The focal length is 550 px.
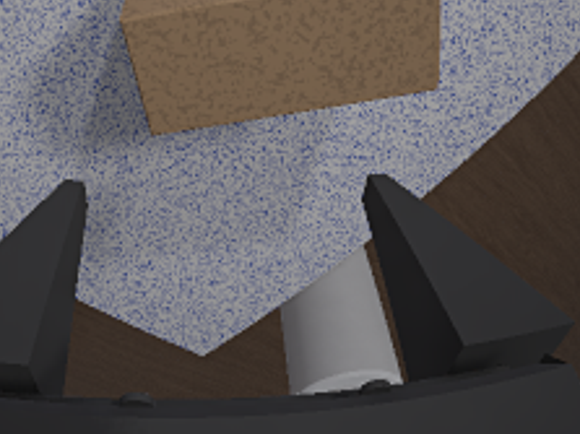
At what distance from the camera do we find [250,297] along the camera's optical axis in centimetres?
34.9

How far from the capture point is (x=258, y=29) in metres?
0.143

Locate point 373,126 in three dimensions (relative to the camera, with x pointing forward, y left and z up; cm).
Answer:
(27.0, -4.2, 4.4)

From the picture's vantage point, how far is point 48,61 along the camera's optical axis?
0.716 ft

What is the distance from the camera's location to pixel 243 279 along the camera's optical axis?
1.100ft

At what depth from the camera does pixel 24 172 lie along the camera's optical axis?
0.849 ft

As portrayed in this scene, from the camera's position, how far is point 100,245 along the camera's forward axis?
301 mm

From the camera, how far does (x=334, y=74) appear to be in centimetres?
15.6

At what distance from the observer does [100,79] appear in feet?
0.751

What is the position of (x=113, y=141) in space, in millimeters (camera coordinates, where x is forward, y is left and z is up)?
(253, 86, 36)
